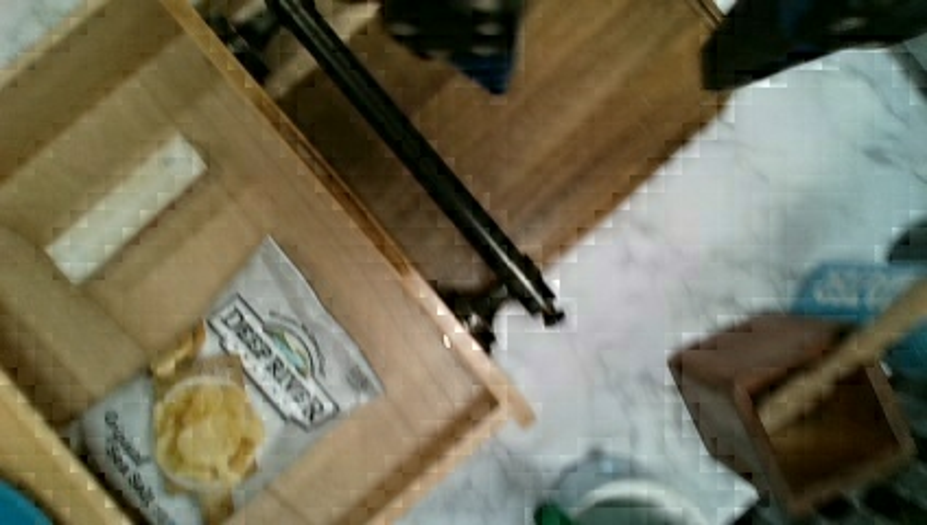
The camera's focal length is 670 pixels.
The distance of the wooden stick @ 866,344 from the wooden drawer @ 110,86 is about 501mm.
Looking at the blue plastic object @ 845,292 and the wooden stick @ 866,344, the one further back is the blue plastic object.
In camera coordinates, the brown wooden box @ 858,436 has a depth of 435mm.
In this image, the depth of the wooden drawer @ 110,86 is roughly 466mm.
